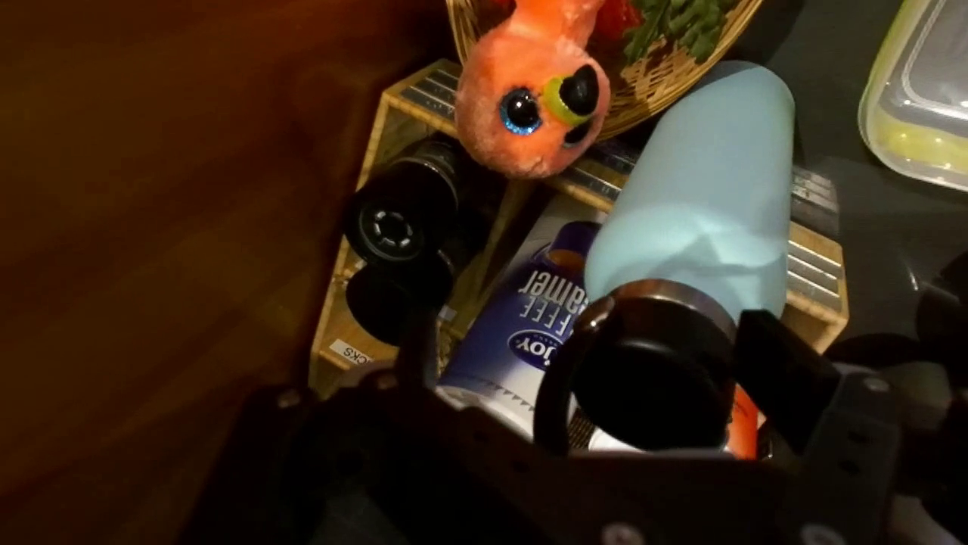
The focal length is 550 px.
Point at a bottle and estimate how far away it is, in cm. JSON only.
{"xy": [687, 254], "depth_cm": 18.9}
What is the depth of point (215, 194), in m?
0.262
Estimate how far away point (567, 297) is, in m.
0.327
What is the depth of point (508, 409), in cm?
28.4
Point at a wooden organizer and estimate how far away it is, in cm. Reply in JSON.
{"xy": [414, 112], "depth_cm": 34.7}
